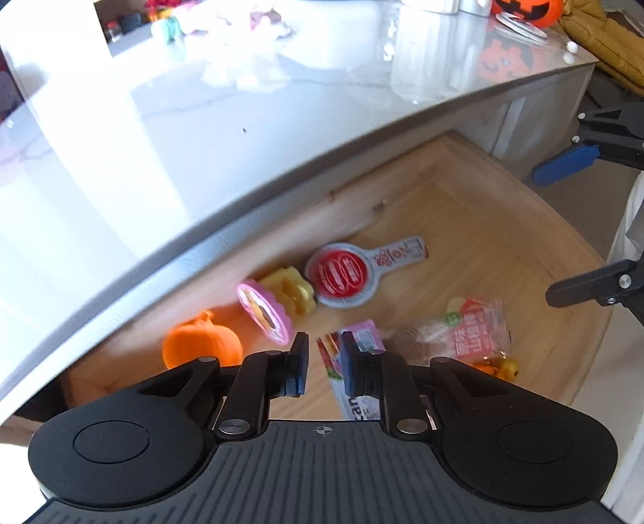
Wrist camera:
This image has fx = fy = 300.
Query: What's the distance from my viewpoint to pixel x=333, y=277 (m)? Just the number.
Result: 0.232
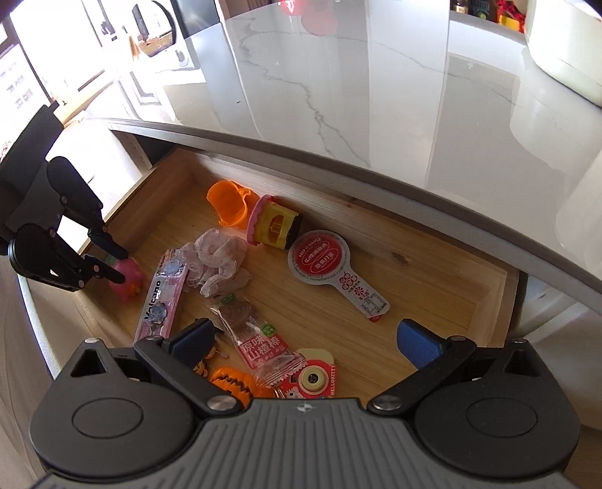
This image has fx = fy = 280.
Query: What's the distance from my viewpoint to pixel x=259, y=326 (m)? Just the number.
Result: 0.239
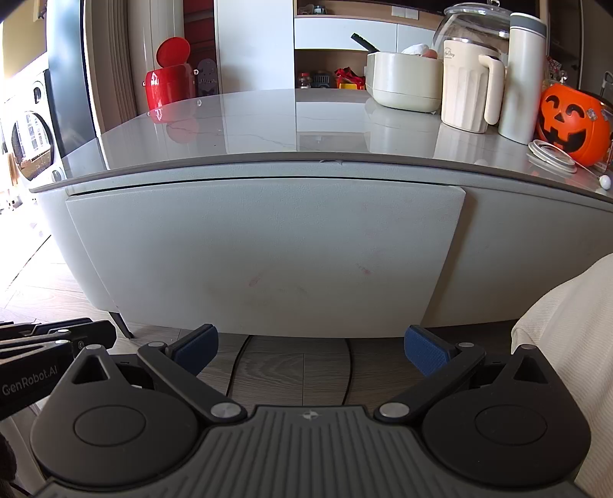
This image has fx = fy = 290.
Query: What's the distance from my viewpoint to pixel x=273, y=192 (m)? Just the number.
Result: 0.245
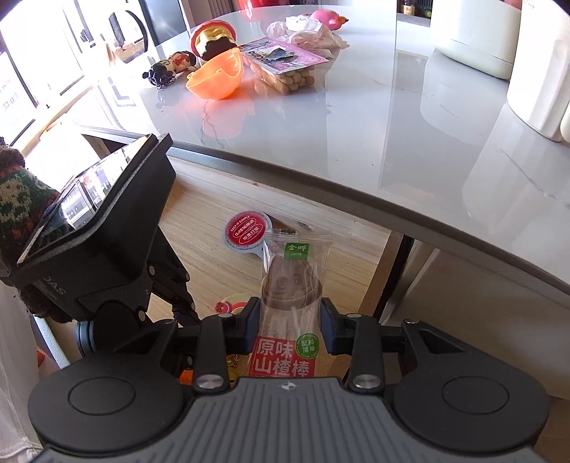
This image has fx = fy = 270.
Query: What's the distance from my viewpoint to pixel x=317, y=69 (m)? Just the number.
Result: 0.213
